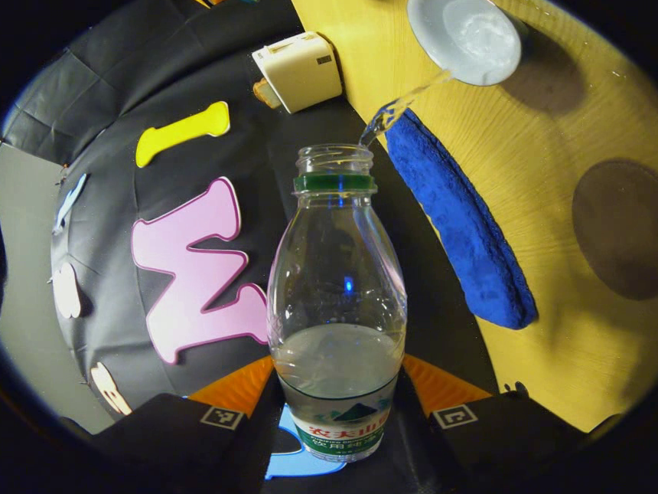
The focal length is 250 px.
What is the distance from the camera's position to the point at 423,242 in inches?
16.50

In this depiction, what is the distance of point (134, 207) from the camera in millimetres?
459

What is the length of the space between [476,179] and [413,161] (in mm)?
165

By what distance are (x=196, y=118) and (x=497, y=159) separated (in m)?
0.674

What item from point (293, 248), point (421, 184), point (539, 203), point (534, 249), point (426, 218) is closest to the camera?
point (293, 248)

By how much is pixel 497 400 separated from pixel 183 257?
1.654 ft

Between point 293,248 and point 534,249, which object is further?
point 534,249

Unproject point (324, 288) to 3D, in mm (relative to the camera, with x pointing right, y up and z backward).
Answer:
(-2, -18, -93)

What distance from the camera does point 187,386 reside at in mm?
363

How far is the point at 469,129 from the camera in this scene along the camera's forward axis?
16.8 centimetres

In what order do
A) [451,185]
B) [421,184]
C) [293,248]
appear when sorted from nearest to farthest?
1. [293,248]
2. [451,185]
3. [421,184]

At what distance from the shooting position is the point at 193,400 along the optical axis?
0.248 feet

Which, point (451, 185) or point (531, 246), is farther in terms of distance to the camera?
point (451, 185)

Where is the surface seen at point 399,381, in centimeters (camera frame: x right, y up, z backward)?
(3.8, -8.3, -11.3)

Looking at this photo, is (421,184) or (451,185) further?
(421,184)

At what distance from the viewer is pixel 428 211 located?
38.9 cm

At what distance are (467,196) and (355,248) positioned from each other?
0.619ft

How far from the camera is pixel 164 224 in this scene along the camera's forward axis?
44.2 cm

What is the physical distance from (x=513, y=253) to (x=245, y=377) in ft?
0.792

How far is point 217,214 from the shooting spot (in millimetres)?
438

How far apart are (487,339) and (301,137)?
23.76 inches

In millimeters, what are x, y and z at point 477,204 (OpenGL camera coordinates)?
(147, 47, -211)

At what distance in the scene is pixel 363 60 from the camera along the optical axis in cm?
28.8
